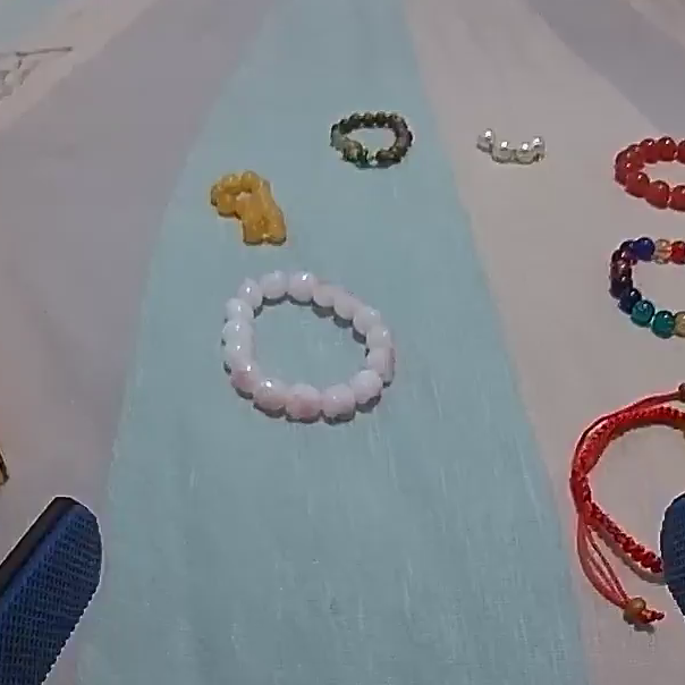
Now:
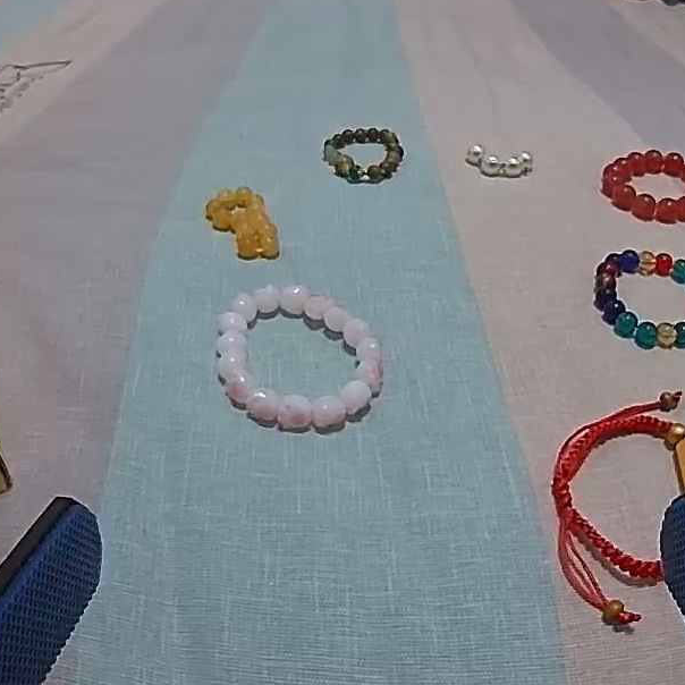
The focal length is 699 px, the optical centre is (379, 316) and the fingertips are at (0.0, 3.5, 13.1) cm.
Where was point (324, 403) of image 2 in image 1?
[333, 392]
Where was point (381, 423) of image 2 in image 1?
[393, 415]
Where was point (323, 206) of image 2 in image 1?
[331, 192]
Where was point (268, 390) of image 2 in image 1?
[275, 379]
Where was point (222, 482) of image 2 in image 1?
[230, 479]
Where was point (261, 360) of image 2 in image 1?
[268, 348]
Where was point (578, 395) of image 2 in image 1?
[595, 385]
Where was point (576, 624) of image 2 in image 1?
[598, 624]
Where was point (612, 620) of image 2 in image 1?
[635, 619]
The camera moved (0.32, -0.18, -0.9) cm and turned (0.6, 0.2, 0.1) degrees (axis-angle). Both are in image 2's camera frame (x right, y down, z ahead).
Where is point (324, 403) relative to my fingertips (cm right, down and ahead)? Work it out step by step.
In image 1: (333, 392)
Lens distortion: small
Corrected for the turn = (333, 392) rotated by (-0.6, -0.2, -0.1) degrees = (331, 400)
Shift in x = 331 - 324 = 7 px, too small to triangulate
Estimated depth ≈ 25.0 cm
Right of the camera = (x - centre x) · depth / focal length = (324 - 379) · 25.0 / 699 = -2.0 cm
Down from the camera = (y - centre y) · depth / focal length = (403 - 316) · 25.0 / 699 = 3.1 cm
From the fingertips = (right, down, depth) - fingertips = (-2.0, 3.1, 25.0) - (0.0, 3.5, 13.1) = (-2.0, -0.4, 11.9) cm
Is that point where the fingertips would close? no
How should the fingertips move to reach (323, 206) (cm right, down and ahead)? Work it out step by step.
In image 1: (331, 192)
Lens distortion: small
Corrected for the turn = (331, 192) rotated by (-0.6, -0.2, -0.1) degrees = (328, 200)
Shift in y = 200 - 206 = -6 px, too small to triangulate
Estimated depth ≈ 36.3 cm
Right of the camera = (x - centre x) · depth / focal length = (323 - 379) · 36.3 / 699 = -2.9 cm
Down from the camera = (y - centre y) · depth / focal length = (206 - 316) · 36.3 / 699 = -5.7 cm
From the fingertips = (right, down, depth) - fingertips = (-2.9, -5.7, 36.3) - (0.0, 3.5, 13.1) = (-2.9, -9.2, 23.2) cm
Is that point where the fingertips would close? no
